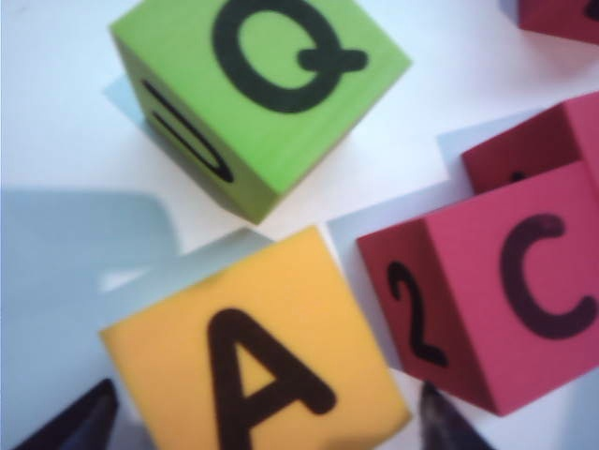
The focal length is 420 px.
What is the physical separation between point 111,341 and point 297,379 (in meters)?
0.037

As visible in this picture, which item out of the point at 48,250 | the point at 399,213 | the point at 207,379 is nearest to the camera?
the point at 207,379

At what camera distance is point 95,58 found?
0.137m

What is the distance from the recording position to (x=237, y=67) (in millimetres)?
96

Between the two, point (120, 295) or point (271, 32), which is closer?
point (271, 32)

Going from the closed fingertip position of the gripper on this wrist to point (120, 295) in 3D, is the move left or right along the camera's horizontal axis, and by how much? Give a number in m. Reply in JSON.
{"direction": "left", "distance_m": 0.048}

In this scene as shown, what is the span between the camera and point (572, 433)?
0.158m

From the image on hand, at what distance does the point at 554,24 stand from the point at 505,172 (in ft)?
0.257

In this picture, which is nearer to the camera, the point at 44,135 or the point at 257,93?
the point at 257,93

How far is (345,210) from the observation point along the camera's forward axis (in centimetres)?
15.0

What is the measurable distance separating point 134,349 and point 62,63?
0.101 metres

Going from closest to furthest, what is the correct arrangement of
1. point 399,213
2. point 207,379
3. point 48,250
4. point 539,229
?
1. point 207,379
2. point 539,229
3. point 48,250
4. point 399,213

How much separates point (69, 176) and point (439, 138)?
12.8 cm

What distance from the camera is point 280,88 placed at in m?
0.097

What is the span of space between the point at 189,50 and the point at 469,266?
0.265ft

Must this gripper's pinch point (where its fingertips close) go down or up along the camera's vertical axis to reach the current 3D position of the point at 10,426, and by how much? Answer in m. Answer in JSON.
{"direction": "down", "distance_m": 0.019}

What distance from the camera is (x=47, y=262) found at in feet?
0.418

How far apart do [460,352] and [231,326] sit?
0.189ft

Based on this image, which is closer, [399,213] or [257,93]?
[257,93]

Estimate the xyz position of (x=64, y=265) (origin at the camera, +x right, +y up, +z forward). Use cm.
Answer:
(-7.3, -1.2, 12.8)

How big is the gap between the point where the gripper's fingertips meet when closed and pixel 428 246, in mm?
51

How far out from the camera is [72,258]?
0.423 ft

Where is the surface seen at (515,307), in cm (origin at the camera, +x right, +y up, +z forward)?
(5.0, -1.9, 10.3)

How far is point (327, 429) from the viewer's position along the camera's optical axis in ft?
0.293

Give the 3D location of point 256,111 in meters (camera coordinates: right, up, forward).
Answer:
(-0.011, 0.026, 0.095)

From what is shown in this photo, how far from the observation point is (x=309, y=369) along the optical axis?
0.295ft

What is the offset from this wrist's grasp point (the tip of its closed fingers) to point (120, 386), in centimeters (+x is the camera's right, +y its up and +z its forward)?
(-4.7, -1.0, 3.3)
